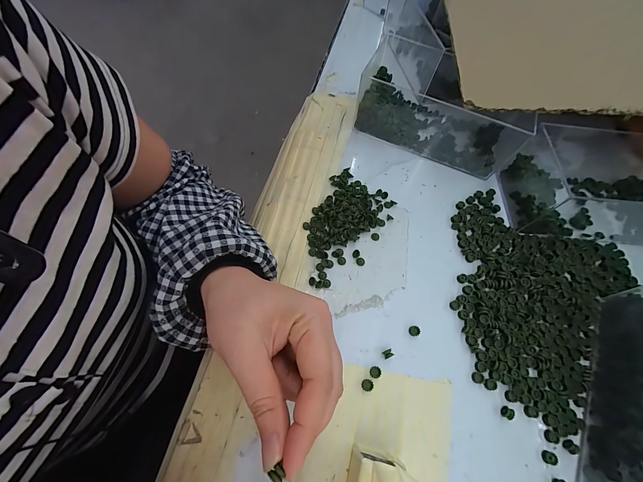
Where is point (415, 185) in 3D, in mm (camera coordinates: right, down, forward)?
(107, -64, 311)

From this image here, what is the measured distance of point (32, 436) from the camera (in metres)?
0.172

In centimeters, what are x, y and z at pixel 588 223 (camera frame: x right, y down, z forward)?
(29.1, -1.9, 29.7)

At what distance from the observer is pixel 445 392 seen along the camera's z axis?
22.2cm

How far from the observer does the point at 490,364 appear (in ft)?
0.749

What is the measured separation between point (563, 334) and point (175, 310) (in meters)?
0.327

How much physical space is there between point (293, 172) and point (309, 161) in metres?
0.023

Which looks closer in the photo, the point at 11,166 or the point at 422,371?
the point at 11,166

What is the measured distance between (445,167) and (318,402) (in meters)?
0.290

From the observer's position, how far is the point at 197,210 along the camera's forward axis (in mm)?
265

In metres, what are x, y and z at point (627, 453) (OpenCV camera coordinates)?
(0.210, 0.146, 0.187)

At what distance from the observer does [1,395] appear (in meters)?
0.152

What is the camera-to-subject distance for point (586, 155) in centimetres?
34.6

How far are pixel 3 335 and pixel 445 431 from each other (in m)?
0.293

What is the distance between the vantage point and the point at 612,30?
11.25 inches

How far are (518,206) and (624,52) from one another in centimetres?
20.1

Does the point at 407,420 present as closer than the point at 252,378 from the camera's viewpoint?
No

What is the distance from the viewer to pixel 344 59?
1.526ft

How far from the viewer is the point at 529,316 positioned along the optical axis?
247 millimetres

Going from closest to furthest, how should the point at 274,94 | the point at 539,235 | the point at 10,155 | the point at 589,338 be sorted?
1. the point at 10,155
2. the point at 589,338
3. the point at 539,235
4. the point at 274,94

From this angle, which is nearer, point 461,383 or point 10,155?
point 10,155

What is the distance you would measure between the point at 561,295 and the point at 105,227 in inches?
15.20

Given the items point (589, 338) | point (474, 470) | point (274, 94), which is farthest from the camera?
point (274, 94)
